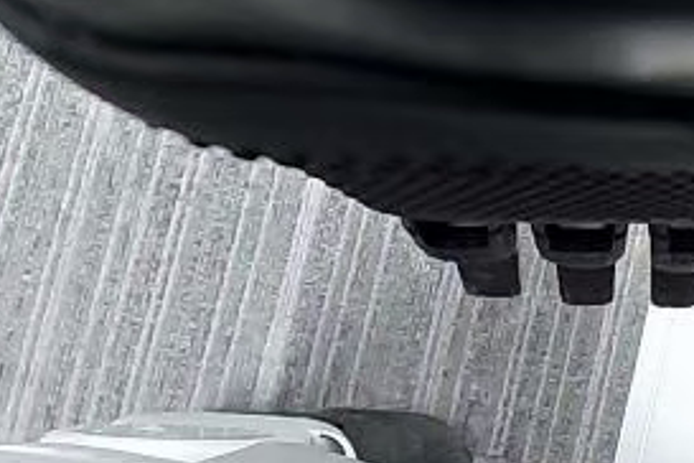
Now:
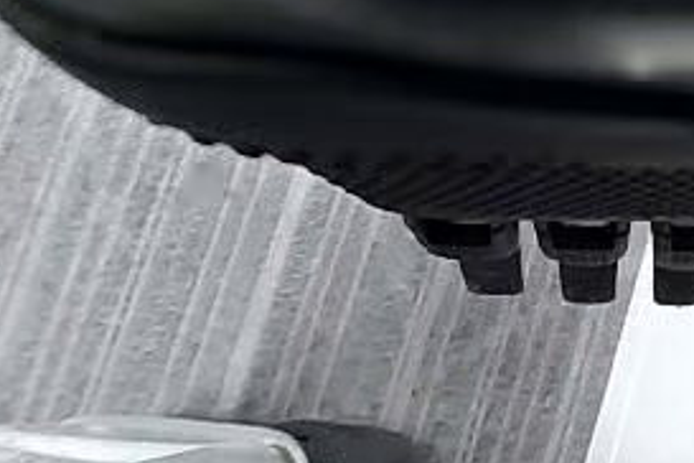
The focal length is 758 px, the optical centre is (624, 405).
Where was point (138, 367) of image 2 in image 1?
[175, 364]
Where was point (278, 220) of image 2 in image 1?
[299, 211]
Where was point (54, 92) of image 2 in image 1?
[70, 99]
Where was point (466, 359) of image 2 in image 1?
[495, 337]
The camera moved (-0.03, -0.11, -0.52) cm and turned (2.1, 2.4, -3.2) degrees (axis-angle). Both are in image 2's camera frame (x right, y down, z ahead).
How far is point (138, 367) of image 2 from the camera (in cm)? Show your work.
Match in image 1: (175, 364)
Lens distortion: small
Without the rotation = (175, 364) rotated by (-2.1, -2.4, 3.2) degrees = (134, 365)
Disparity in x = 134 - 138 = -4 px, too small to triangulate
Depth by eye: about 56.9 cm
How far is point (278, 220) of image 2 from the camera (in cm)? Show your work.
Match in image 1: (299, 211)
Lens distortion: small
Without the rotation = (299, 211) rotated by (-2.1, -2.4, 3.2) degrees = (275, 218)
Disparity in x = 275 - 278 = -3 px, too small to triangulate
Depth by eye: about 59.8 cm
